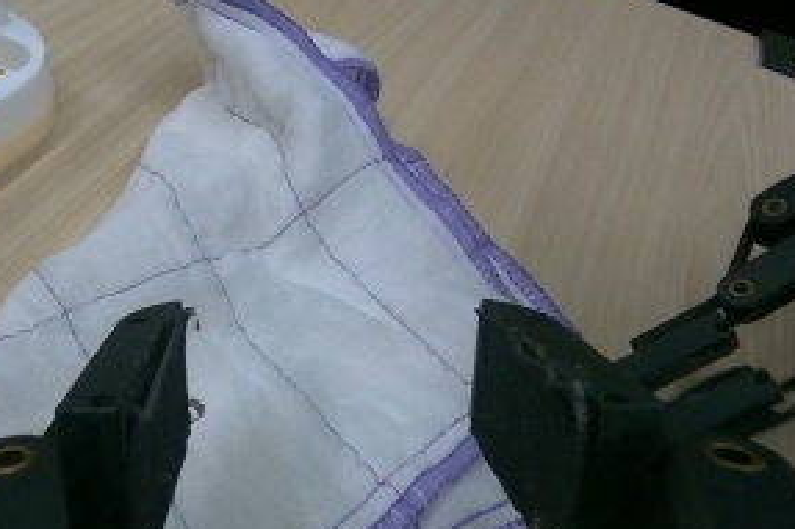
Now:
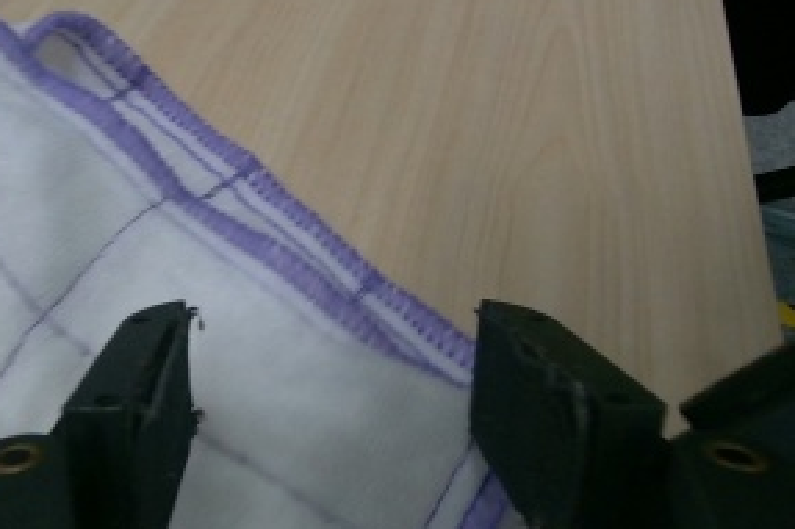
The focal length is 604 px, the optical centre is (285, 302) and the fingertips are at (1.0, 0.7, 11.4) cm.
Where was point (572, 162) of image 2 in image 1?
[738, 221]
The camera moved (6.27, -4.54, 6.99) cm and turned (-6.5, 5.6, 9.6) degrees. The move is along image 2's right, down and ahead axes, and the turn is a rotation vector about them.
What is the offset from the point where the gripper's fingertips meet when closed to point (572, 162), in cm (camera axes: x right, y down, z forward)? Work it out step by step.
Same point in image 1: (738, 221)
Lens distortion: small
Without the rotation = (738, 221) rotated by (6.5, -5.6, -9.6) degrees = (639, 90)
Disparity in y = 90 − 162 = -72 px
Pixels from centre = 90 − 302 = -212 px
Depth = (focal length × move down − pixels from centre × move ahead) ÷ disparity = (604 × (-4.54) − (-212) × 6.99) ÷ (-72) = (-2742.16 − (-1481.88)) ÷ (-72) = -1260.28 ÷ (-72) = 17.5 cm
Right of the camera = (x − centre x) × depth ÷ focal length = (572 − 285) × 17.5 ÷ 604 = 8.3 cm
Down from the camera = (y − centre y) × depth ÷ focal length = (162 − 302) × 17.5 ÷ 604 = -4.1 cm
Offset = (right, down, depth) − fingertips = (8.3, -4.1, 17.5) − (1.0, 0.7, 11.4) = (7.3, -4.8, 6.1) cm
Between the fingers? no
